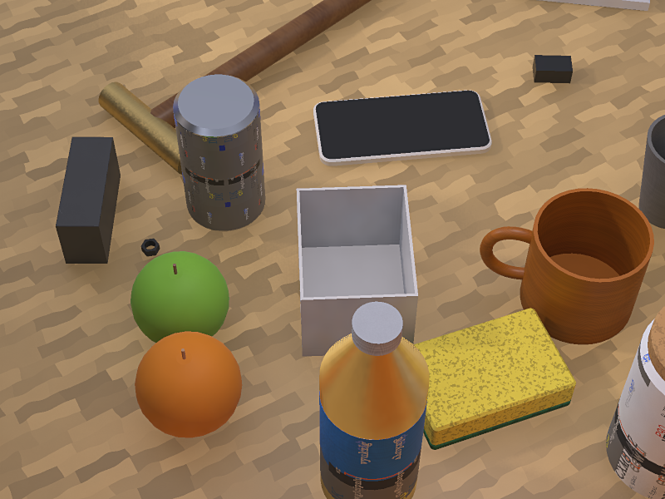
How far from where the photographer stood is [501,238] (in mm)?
929

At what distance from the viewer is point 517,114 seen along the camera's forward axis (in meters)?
1.098

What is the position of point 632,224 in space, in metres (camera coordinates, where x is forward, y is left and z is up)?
(0.937, -0.228, 0.019)

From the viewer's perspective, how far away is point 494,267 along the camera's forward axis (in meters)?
0.959

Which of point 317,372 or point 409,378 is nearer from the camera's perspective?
point 409,378

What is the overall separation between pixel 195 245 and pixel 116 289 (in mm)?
74

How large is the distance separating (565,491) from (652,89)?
1.380 ft

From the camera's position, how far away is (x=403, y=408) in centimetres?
75.1

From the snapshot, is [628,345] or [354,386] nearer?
[354,386]

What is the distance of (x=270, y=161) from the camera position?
1.063 meters

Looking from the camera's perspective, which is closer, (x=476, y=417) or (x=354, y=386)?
(x=354, y=386)

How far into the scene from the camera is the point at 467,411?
87.8cm

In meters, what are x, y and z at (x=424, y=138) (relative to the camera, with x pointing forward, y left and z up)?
(1.069, -0.080, 0.096)

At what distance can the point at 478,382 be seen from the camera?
0.892m

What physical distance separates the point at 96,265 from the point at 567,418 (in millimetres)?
391

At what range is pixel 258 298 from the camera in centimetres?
97.5

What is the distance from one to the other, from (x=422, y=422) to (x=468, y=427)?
0.337 feet
